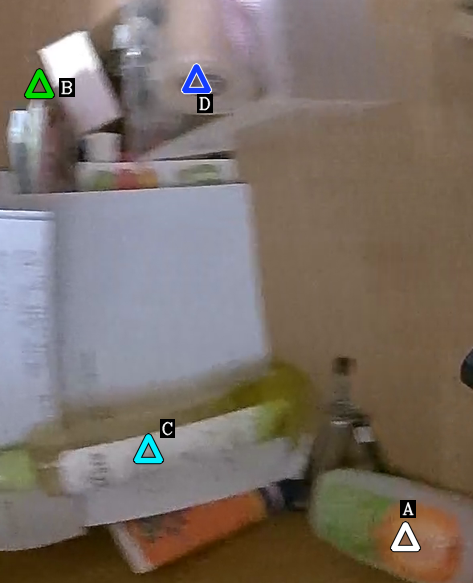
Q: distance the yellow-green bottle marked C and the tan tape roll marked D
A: Approximately 21.1 centimetres
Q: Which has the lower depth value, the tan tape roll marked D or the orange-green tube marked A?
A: The orange-green tube
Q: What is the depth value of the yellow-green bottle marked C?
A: Approximately 26.0 centimetres
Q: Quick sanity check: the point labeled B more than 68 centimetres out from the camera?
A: No
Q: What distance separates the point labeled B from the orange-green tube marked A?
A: Approximately 41.1 centimetres
